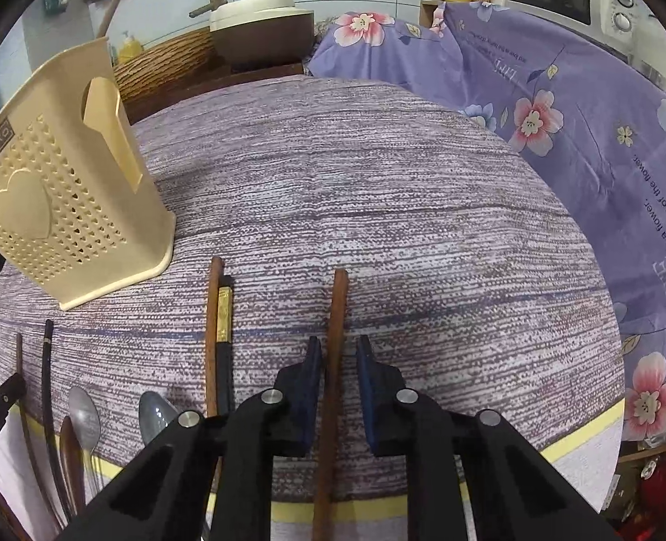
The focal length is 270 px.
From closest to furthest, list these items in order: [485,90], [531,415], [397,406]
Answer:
[397,406] → [531,415] → [485,90]

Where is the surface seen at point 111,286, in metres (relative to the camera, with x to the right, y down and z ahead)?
(-0.163, 0.011, 0.153)

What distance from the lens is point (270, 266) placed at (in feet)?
0.524

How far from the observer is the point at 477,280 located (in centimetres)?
14.2

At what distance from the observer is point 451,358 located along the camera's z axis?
0.393 feet

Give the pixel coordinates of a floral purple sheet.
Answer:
[581, 121]

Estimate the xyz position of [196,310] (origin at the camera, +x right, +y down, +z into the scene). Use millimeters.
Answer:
(-80, 23, 145)

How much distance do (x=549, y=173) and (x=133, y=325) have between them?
2.104 ft

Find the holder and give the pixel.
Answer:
(66,196)

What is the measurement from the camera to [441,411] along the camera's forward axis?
0.223ft

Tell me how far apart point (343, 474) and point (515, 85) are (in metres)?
0.744

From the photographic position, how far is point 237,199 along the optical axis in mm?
197

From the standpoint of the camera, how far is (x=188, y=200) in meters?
0.203

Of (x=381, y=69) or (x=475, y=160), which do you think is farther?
(x=381, y=69)

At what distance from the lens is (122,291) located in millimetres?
155

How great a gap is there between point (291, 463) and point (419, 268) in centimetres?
12.2

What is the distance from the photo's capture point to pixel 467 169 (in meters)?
0.206

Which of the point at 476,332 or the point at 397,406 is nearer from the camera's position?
the point at 397,406

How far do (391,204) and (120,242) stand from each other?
0.595 feet
